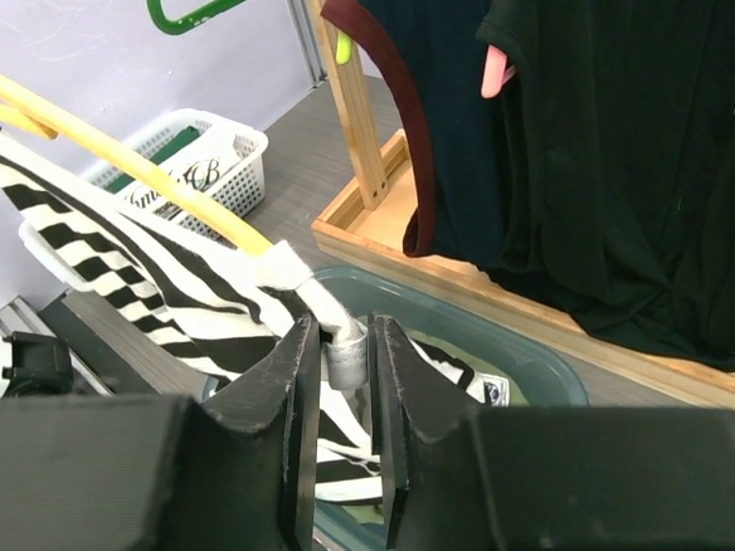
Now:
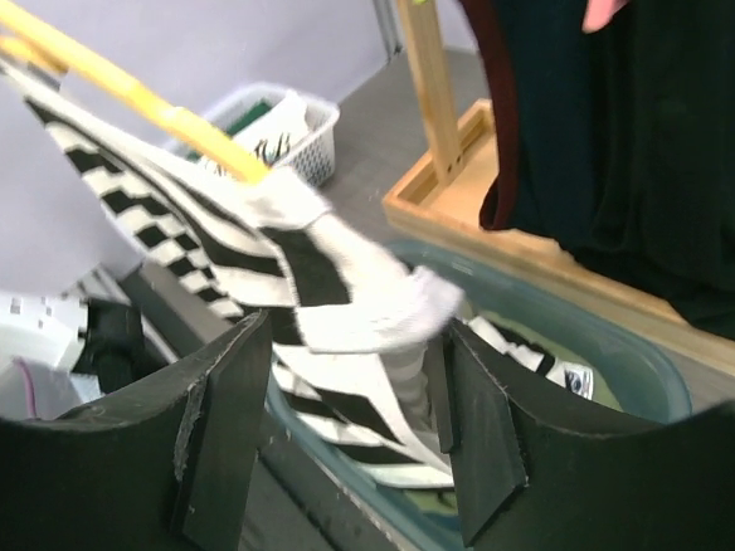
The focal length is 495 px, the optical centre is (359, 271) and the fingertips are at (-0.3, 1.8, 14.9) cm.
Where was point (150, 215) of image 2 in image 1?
[92, 251]
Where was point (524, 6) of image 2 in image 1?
[432, 66]
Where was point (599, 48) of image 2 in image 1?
[497, 105]
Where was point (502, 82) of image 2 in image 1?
[417, 128]
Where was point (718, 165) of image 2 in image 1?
[597, 202]
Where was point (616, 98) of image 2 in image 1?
[513, 146]
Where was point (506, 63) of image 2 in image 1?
[419, 112]
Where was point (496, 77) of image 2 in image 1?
[411, 124]
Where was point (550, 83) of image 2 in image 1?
[458, 130]
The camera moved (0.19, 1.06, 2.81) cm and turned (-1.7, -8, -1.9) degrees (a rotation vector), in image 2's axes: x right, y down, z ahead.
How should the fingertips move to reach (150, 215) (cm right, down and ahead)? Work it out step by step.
Match in image 1: (92, 251)
Lens distortion: too large to triangulate
Depth ≈ 36.1 cm
Right of the camera ≈ -15.4 cm
Down from the camera ≈ -4.1 cm
From the fingertips = (right, down, depth) - fingertips = (-15.4, -4.1, 36.1) - (-0.3, 1.8, 14.9) = (-15.1, -5.9, 21.2) cm
Is that point where the fingertips would close? no
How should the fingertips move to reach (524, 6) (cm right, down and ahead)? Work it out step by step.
Match in image 1: (432, 66)
Lens distortion: small
Without the rotation = (432, 66) rotated by (1.7, 8, 1.9) degrees = (513, 45)
Shift in y = 45 - 6 = 39 px
Pixels from centre = 45 - 271 = -226 px
Depth = (focal length · move down - pixels from centre · move ahead) / shift = (495 · 1.06 - (-226) · 2.81) / 39 = (524.7 - (-635.06)) / 39 = 1159.76 / 39 = 29.7 cm
Right of the camera ≈ 10.0 cm
Down from the camera ≈ -16.1 cm
From the fingertips = (right, down, depth) - fingertips = (10.0, -16.1, 29.7) - (-0.3, 1.8, 14.9) = (10.3, -17.9, 14.8) cm
Is that point where the fingertips would close? no
